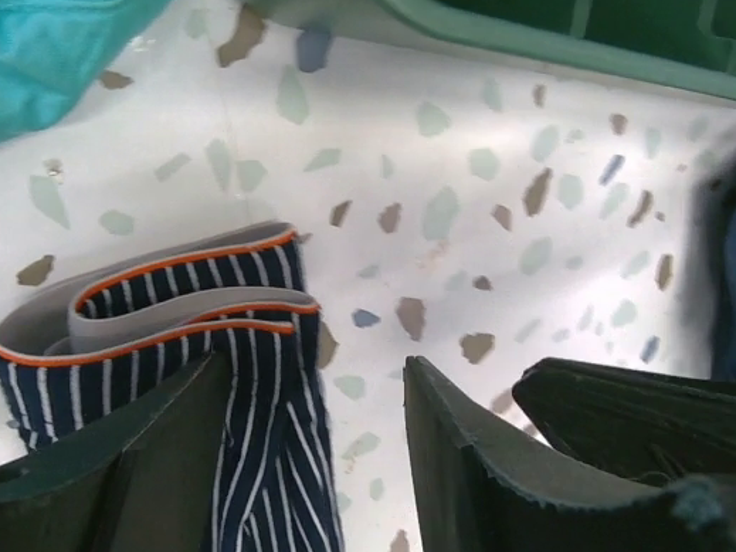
**Distance from the jaw tips to the green tray at (665, 6) along the approach axis in metres? Leave out the unit.**
0.074

**By how much, and which way, is the green tray at (665, 6) off to the side of the gripper in metres? Leave out the unit. Positive means right.**
0.097

**Gripper needs to go left or right to reach the striped cloth at (107, 332)?**
left

**Please report the distance between the lens and the striped cloth at (107, 332). Give it in metres. Leave out the unit.**
0.134

